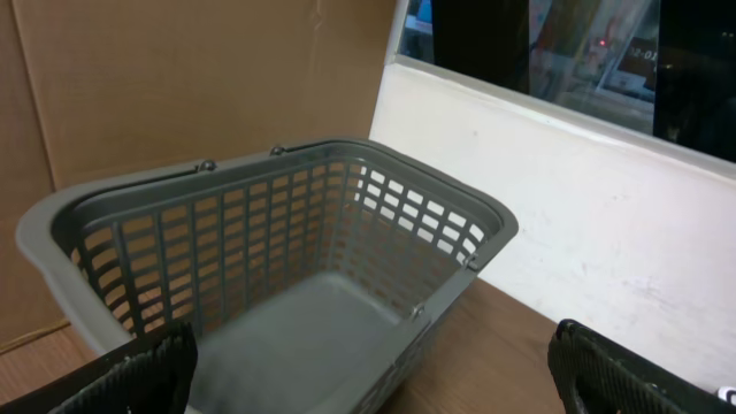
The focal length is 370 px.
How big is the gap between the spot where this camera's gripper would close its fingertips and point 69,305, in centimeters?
22.6

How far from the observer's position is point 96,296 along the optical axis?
9.35 inches

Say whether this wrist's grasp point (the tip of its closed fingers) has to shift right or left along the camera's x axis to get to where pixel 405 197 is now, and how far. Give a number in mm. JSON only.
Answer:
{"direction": "right", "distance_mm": 52}

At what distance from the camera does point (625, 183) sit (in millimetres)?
607

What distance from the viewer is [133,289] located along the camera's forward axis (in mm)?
376

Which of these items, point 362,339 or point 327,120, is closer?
point 362,339

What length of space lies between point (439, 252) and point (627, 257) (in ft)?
1.16

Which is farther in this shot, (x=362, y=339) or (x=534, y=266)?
(x=534, y=266)

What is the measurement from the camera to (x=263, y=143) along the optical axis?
62.7 cm

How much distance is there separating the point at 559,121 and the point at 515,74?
12.2 centimetres

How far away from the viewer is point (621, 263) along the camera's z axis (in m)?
0.64

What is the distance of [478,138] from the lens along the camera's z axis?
73.1 centimetres

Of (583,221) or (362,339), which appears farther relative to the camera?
(583,221)

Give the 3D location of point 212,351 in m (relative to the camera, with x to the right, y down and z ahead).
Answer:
(-0.212, 0.192, 0.495)

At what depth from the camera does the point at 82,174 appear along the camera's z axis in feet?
1.43

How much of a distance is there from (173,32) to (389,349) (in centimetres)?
43.6

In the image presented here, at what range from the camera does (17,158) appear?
1.256 feet

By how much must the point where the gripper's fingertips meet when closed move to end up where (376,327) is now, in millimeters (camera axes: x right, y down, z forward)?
(10, 156, 499)

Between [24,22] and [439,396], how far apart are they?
0.64 meters

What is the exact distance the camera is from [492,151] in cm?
72.0

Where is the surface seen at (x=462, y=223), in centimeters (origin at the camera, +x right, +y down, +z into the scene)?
(13.1, 2.3, 53.4)

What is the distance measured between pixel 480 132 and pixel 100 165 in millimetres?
614

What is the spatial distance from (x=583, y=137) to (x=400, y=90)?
36.7 centimetres

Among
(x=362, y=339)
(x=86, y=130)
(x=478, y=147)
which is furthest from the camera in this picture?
(x=478, y=147)

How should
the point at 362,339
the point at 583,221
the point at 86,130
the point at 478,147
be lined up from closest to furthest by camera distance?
the point at 86,130
the point at 362,339
the point at 583,221
the point at 478,147

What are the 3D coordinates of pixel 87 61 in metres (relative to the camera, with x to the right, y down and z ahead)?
(-0.300, -0.155, 0.392)

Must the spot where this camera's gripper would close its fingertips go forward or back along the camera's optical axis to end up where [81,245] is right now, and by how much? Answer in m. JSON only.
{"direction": "forward", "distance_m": 0.217}
